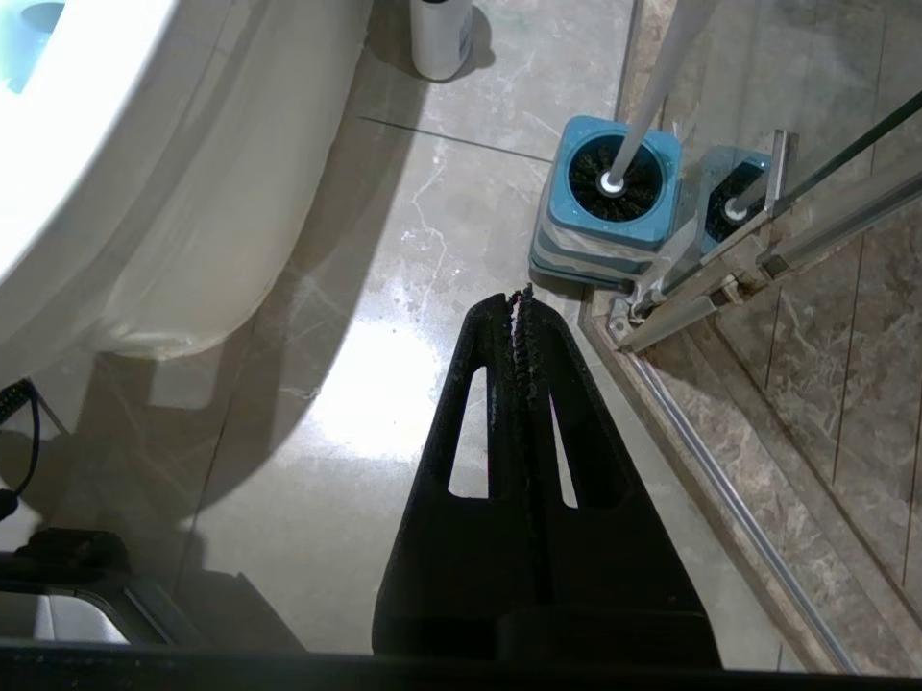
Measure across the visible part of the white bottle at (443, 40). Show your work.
True size ≈ 6.4 cm
Endpoints: (412, 40), (471, 40)
Apparent size = 471 - 412 = 59 px
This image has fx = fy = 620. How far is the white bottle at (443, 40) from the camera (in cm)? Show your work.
Distance = focal length · true size / apparent size = 620 · 6.4 / 59 = 67.3 cm
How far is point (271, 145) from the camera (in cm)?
55.6
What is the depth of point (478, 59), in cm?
71.4
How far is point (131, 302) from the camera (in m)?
0.441
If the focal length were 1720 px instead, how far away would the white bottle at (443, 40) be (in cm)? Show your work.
Distance = focal length · true size / apparent size = 1720 · 6.4 / 59 = 186.6 cm
